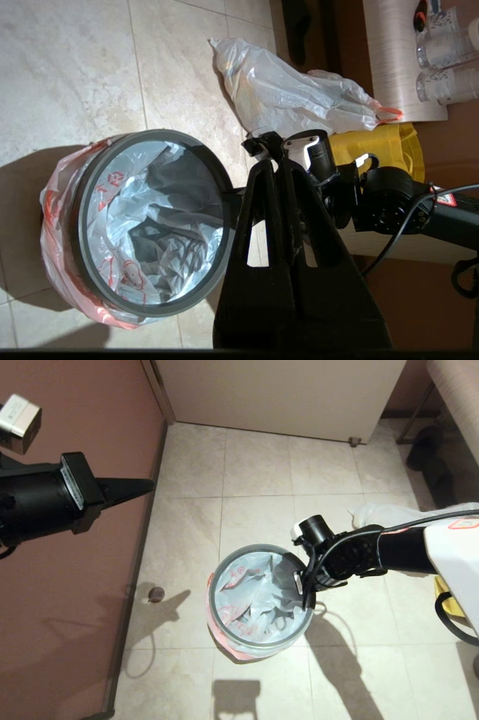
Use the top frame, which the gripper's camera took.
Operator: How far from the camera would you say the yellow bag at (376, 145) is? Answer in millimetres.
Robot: Roughly 845 millimetres.
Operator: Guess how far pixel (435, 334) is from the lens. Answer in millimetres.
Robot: I'd estimate 1125 millimetres.
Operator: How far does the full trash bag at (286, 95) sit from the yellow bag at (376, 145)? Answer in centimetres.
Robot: Just about 27.0 centimetres.
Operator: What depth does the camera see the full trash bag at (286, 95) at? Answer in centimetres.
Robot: 85.4 centimetres, roughly.
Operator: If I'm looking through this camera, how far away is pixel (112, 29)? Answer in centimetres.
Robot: The camera is 72.1 centimetres from pixel (112, 29).
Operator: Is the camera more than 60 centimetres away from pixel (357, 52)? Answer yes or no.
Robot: Yes.
